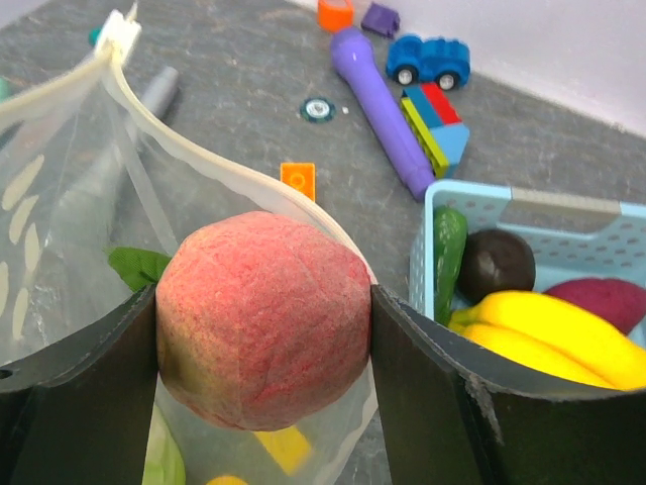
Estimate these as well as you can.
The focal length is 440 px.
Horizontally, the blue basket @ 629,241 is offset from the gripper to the right.
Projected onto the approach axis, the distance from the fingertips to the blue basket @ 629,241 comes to 140 mm.
